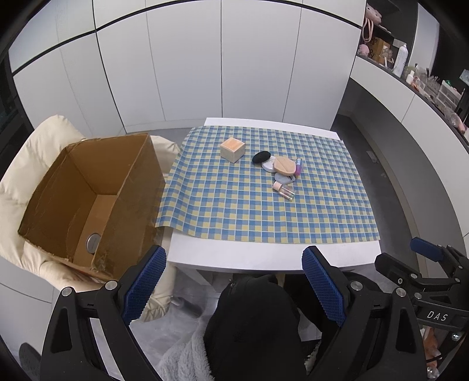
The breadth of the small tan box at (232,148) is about 2.7 in.
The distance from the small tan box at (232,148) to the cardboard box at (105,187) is 16.4 in.
